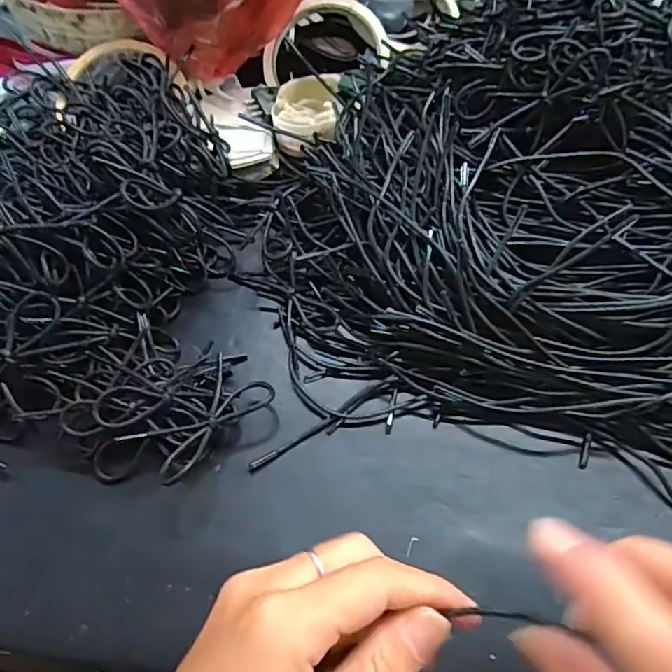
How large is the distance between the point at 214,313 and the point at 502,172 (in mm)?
195

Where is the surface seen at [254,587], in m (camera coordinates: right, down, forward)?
(-0.026, 0.081, 0.181)

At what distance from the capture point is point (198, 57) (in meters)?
0.388

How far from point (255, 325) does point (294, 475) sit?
3.71 inches

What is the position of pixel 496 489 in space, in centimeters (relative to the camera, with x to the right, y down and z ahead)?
(8.4, 8.0, 29.1)

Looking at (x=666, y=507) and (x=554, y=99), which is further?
(x=554, y=99)

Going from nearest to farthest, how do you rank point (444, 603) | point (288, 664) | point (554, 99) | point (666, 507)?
point (288, 664), point (444, 603), point (666, 507), point (554, 99)

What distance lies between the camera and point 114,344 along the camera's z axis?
308mm

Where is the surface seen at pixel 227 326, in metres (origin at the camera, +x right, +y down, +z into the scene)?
(-0.065, -0.006, 0.336)

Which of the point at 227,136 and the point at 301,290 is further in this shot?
the point at 227,136

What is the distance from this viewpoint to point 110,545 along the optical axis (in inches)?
10.91

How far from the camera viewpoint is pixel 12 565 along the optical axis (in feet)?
0.936

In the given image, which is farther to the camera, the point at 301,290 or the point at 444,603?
the point at 301,290

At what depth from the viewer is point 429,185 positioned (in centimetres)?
32.7

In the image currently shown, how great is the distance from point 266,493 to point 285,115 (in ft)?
0.822

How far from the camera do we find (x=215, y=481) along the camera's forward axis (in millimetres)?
293

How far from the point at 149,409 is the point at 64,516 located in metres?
0.074

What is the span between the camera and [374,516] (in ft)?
0.938

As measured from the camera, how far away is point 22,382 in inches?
11.68

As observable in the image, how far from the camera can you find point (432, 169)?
328 millimetres

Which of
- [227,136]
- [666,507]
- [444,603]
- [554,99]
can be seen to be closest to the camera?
[444,603]

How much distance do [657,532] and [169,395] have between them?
0.835 feet
